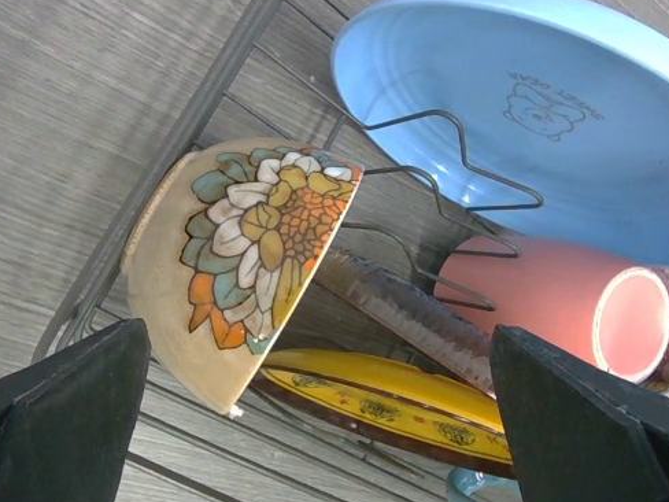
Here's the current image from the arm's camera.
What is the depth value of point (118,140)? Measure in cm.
28.7cm.
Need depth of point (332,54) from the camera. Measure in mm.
About 273mm.
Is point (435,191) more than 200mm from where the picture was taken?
Yes
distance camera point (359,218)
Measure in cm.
I'd say 35.0cm.
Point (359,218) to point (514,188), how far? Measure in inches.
approx 3.5in
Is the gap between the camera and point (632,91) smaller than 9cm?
No
